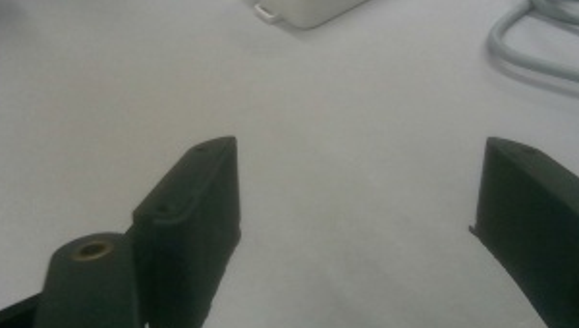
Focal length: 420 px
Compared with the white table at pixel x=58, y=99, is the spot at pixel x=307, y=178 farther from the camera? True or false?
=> false
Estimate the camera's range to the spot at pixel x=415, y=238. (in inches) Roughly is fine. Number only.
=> 7
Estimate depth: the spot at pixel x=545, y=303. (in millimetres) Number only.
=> 74
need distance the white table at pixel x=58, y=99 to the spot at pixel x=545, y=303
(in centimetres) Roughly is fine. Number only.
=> 27
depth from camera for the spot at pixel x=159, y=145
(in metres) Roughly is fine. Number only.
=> 0.23
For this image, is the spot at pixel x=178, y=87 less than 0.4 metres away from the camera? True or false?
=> true
